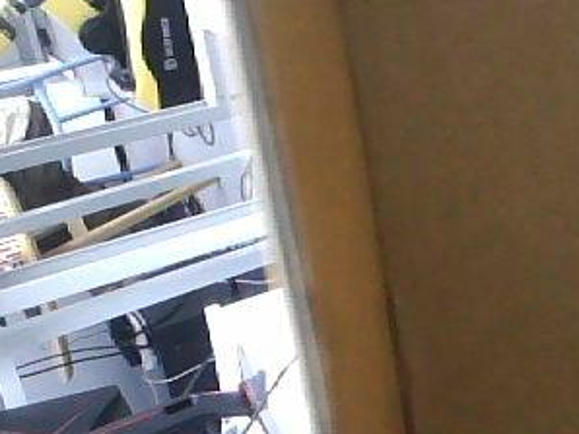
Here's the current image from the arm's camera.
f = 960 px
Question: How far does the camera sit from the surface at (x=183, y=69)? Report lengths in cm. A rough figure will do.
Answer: 314 cm.

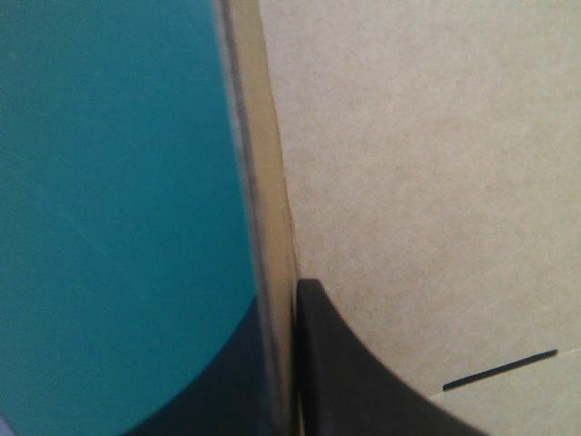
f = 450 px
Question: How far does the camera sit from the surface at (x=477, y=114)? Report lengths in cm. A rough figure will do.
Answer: 22 cm.

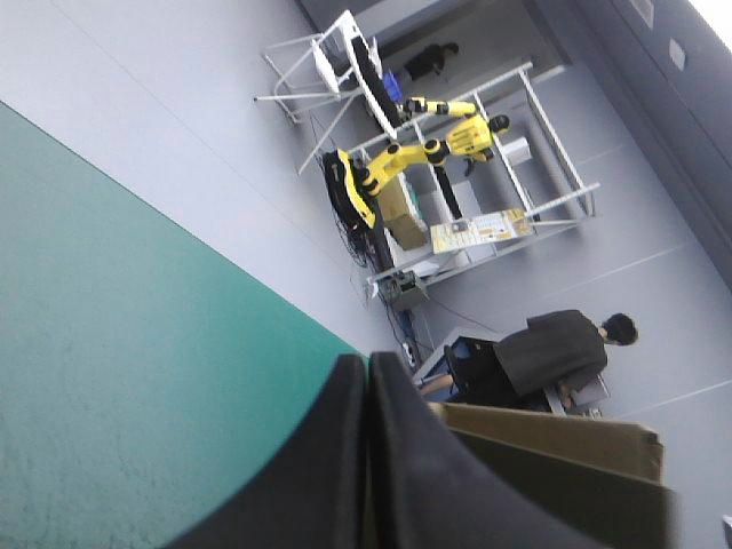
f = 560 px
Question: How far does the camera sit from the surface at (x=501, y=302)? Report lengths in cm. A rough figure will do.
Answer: 359 cm.

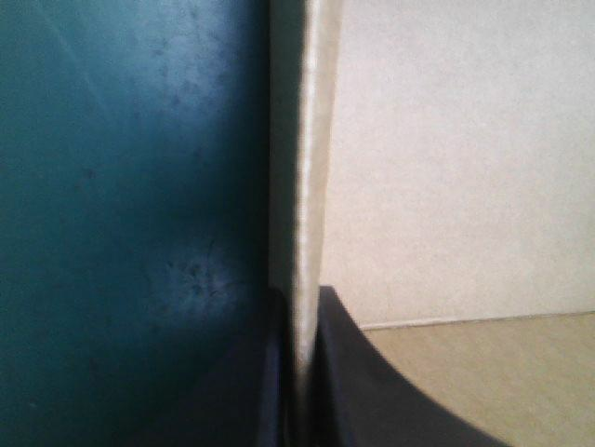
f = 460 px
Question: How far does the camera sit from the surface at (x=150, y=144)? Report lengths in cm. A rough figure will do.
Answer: 16 cm.

